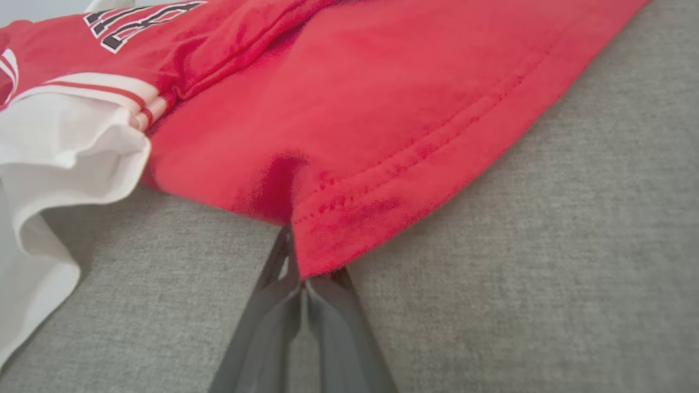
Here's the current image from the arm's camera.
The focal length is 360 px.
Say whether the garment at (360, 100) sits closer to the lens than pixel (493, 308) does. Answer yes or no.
No.
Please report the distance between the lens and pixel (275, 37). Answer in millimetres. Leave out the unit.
182
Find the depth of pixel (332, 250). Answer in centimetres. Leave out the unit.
8.9
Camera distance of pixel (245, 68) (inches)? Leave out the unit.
7.1
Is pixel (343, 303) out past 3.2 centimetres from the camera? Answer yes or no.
Yes.
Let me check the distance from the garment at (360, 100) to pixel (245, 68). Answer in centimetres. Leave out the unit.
8.7
